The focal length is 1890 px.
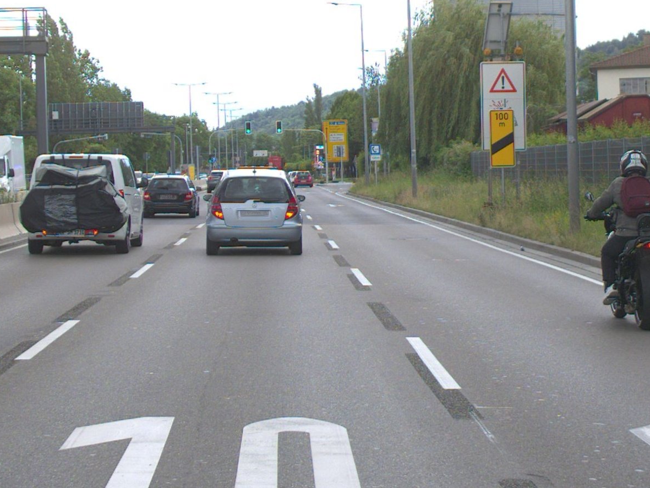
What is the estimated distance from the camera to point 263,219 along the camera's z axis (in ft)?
109

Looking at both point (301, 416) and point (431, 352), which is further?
point (431, 352)

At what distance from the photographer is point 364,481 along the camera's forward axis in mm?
9264

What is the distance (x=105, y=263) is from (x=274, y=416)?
19.3 metres

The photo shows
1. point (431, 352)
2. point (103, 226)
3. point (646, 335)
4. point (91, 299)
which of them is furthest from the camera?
point (103, 226)

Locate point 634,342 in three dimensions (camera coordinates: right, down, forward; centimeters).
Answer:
(275, 87, 1680)

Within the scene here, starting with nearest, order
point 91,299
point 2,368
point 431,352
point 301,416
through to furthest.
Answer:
point 301,416 → point 2,368 → point 431,352 → point 91,299

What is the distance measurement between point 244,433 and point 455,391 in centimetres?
256

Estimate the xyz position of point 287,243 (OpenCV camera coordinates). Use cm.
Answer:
(-67, 0, 3356)

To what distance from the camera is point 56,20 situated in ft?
205

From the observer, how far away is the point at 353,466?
385 inches

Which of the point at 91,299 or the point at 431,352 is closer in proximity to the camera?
the point at 431,352

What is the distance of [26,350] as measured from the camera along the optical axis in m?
16.0

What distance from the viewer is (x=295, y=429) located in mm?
11131

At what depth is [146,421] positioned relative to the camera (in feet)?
37.2

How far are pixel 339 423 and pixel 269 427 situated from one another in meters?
0.41

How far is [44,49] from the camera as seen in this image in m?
61.9

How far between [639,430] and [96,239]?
23.5 meters

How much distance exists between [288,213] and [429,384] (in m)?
19.9

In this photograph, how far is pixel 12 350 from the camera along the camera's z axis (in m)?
16.0

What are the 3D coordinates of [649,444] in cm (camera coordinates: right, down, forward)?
(180, 110, 1050)

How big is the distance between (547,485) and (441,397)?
343 centimetres

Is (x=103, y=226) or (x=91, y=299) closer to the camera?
(x=91, y=299)
